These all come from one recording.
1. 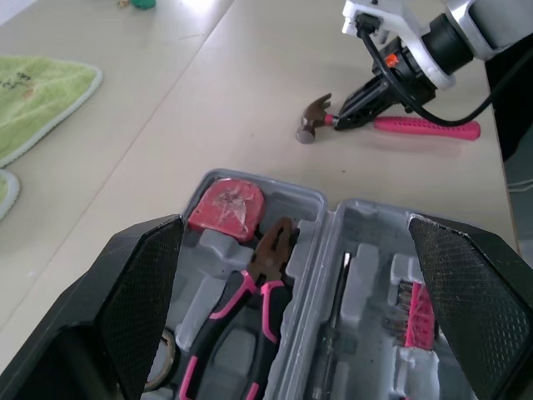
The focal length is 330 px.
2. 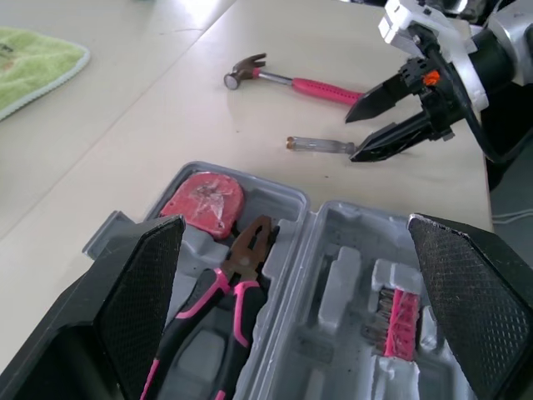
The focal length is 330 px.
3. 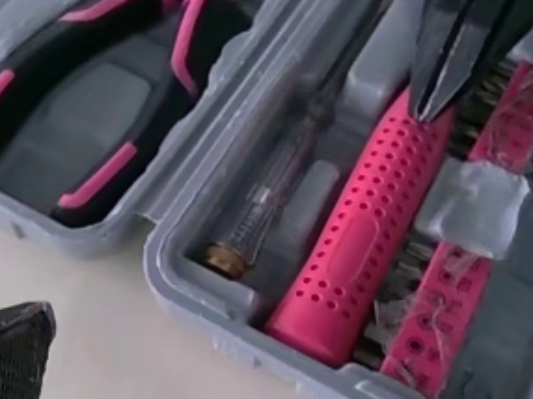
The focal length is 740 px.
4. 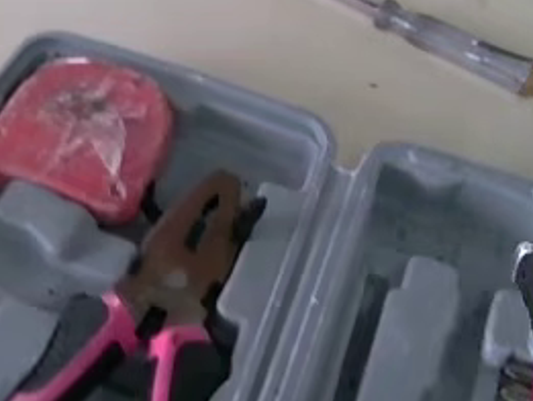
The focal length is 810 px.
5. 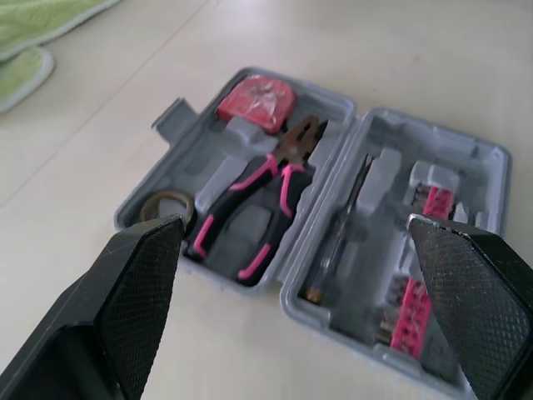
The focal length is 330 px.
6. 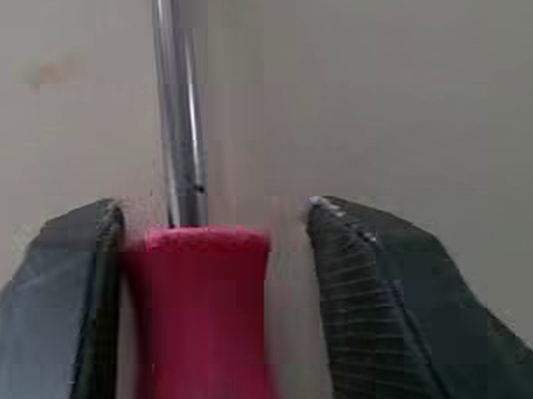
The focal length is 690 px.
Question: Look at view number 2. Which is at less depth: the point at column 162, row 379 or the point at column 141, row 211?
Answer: the point at column 162, row 379

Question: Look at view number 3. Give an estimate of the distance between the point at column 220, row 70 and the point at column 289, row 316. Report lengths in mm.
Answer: about 86 mm

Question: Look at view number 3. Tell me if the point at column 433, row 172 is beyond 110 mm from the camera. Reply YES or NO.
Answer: YES

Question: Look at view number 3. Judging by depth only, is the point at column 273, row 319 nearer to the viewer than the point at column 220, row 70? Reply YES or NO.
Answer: YES

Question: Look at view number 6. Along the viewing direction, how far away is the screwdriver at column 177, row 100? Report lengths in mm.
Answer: about 98 mm

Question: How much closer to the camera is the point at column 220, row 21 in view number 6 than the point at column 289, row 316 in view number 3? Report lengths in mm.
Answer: 88 mm

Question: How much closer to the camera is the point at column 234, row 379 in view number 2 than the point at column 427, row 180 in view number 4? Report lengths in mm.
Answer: 83 mm

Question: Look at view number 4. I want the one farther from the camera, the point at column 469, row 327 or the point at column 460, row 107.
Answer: the point at column 460, row 107

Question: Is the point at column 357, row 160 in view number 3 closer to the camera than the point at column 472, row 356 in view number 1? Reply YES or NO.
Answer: NO

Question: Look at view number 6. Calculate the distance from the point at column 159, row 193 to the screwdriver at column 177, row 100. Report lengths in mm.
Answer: about 14 mm

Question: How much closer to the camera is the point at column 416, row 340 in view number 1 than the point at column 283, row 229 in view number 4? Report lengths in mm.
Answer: 40 mm

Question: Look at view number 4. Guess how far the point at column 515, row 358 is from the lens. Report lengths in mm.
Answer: about 246 mm

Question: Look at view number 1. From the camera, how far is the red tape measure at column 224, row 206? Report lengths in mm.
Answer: about 288 mm

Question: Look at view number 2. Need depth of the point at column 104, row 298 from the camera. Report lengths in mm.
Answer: about 59 mm

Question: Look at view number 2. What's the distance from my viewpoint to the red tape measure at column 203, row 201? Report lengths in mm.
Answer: about 270 mm

